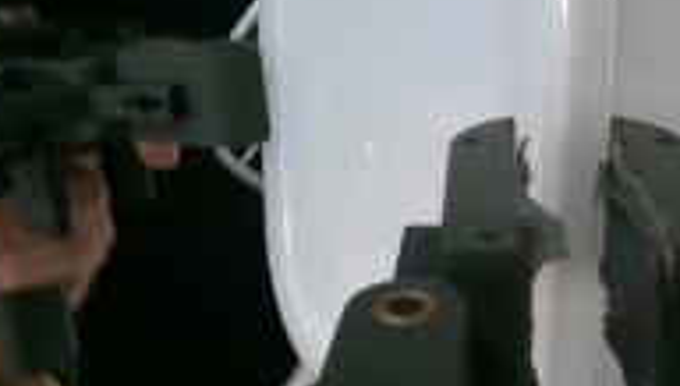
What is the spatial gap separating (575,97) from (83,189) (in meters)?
0.187

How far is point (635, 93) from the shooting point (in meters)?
0.117

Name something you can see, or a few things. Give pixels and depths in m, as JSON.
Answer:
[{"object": "box", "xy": [426, 72], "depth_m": 0.144}]

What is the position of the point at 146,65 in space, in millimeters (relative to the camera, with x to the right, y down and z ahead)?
(-46, -32, 199)

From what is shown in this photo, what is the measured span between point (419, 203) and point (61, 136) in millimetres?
99

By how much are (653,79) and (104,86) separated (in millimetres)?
139

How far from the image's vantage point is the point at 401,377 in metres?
0.058

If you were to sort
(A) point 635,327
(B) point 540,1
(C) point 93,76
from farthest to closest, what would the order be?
(C) point 93,76 → (B) point 540,1 → (A) point 635,327

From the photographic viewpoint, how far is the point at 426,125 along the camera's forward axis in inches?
5.83

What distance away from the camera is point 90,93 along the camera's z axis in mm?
205

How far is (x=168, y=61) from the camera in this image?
195 millimetres

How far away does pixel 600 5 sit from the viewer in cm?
9.5

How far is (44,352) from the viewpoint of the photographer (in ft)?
0.906

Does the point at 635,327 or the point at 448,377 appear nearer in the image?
the point at 448,377

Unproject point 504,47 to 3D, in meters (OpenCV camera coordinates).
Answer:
(0.025, -0.022, 0.113)

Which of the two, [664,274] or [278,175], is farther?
[278,175]

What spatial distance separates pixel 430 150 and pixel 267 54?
7.0 cm

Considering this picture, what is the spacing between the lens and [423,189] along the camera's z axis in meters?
0.156
